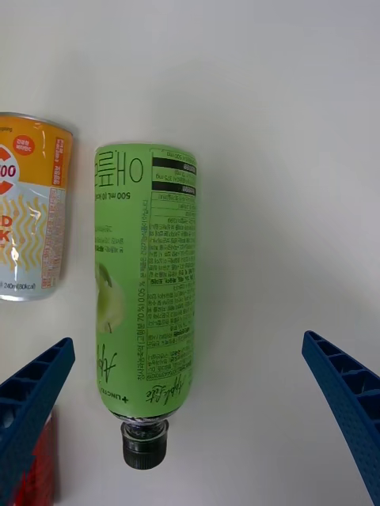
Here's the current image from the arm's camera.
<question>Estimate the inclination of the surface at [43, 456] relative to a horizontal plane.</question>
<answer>approximately 83 degrees</answer>
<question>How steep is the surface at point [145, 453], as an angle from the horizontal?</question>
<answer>approximately 29 degrees</answer>
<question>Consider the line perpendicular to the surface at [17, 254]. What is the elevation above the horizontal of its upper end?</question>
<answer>approximately 50 degrees</answer>
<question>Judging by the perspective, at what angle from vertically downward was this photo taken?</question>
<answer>approximately 20 degrees</answer>
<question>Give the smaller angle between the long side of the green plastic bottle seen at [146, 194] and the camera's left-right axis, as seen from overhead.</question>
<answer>approximately 89 degrees</answer>
